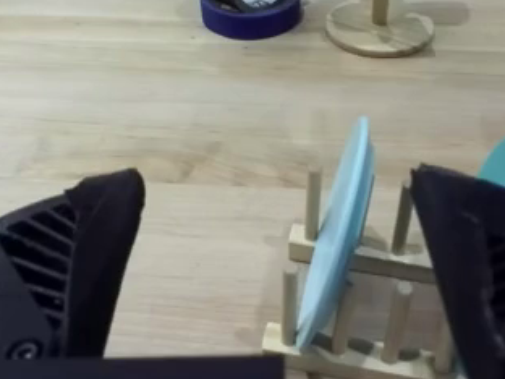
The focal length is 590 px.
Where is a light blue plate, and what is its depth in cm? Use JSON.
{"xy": [337, 242], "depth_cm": 23.4}
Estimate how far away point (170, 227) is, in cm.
37.7
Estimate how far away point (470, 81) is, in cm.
49.7
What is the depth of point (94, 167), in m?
0.42
